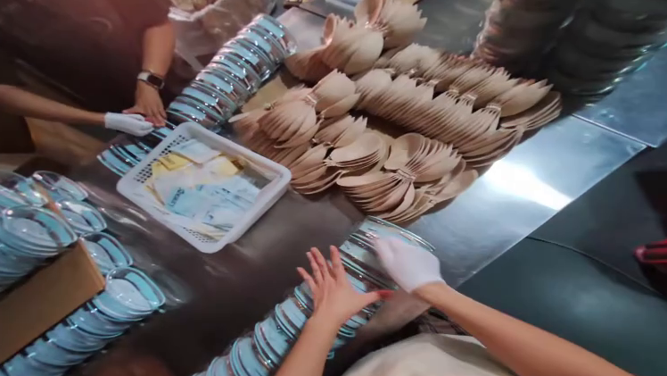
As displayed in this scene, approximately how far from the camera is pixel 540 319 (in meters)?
1.355

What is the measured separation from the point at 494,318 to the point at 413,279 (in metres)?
0.116

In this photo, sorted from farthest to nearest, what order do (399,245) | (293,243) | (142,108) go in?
(142,108) > (293,243) > (399,245)

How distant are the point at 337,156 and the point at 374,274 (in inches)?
14.99

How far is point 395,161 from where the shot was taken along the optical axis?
702 mm

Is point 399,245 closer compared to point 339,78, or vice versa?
point 399,245

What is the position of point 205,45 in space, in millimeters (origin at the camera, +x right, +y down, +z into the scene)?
(-703, -1018, 1665)

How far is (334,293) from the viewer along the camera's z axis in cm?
44.9

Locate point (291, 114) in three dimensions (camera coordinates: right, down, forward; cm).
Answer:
(-9.0, -20.3, 63.1)

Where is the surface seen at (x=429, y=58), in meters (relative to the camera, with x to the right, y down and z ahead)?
(0.217, -0.386, 0.730)

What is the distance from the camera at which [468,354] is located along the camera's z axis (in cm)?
36.4

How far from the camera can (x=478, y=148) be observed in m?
0.640

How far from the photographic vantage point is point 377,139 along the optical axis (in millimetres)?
699

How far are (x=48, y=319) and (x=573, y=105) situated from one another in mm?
1364

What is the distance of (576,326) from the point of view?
1311 millimetres

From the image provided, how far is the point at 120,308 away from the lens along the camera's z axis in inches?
23.98

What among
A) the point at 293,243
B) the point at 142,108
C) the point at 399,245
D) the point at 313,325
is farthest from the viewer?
the point at 142,108

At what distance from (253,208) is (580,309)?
5.189 ft

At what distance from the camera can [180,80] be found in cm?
93.7

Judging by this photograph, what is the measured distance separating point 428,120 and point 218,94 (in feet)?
1.942

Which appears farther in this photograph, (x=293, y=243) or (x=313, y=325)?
(x=293, y=243)

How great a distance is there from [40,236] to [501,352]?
3.292 ft

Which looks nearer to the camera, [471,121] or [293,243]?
[471,121]
